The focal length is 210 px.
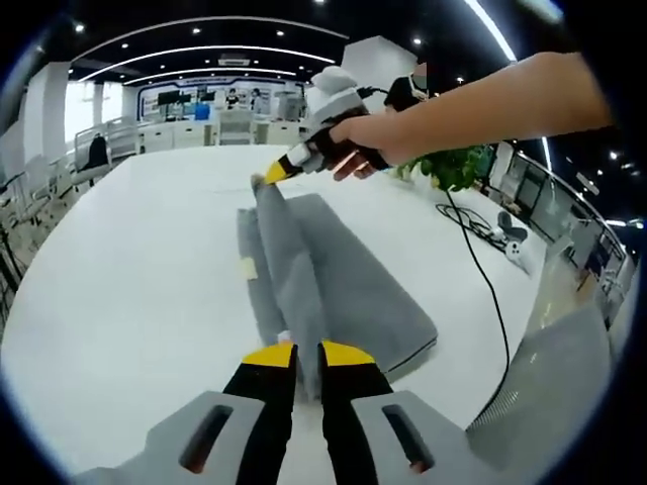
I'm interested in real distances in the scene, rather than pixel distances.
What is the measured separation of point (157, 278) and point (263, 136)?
2.746m

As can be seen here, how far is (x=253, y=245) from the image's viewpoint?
30.9cm

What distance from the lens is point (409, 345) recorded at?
206 mm

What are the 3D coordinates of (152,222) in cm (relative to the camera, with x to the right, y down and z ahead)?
(-30.3, -4.4, 30.3)

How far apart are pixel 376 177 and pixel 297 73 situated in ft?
19.785

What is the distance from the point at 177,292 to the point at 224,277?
0.211ft

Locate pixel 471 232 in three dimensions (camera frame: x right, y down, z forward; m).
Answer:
(0.483, -0.044, 0.551)

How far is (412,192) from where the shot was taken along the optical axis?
0.743 metres

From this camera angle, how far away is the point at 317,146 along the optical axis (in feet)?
0.833

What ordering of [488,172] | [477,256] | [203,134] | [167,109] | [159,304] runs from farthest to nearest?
[167,109] > [203,134] > [488,172] > [477,256] > [159,304]

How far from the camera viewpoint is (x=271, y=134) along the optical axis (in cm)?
249.9

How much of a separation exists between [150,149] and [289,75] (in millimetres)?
4780

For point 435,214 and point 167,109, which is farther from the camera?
point 167,109

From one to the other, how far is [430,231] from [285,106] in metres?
3.681

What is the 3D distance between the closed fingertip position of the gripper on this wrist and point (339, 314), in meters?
0.112

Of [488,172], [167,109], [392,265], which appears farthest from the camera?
[167,109]

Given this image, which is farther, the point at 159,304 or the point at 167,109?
the point at 167,109

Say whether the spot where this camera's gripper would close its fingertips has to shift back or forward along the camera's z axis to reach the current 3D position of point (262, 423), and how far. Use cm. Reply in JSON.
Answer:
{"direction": "back", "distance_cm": 8.0}

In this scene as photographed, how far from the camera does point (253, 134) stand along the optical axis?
2.382 meters

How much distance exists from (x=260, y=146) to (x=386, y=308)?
967mm

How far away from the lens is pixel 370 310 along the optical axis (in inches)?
9.54

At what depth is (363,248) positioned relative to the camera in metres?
0.347

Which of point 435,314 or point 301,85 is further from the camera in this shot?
point 301,85

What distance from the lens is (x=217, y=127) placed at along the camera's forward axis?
216.3 cm

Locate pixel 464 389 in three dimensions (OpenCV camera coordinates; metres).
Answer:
(0.167, 0.163, 0.160)

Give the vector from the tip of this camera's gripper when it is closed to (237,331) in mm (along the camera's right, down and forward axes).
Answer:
(-78, 34, 67)

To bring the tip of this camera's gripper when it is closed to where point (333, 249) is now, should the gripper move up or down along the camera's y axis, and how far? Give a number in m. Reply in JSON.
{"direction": "up", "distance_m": 0.047}
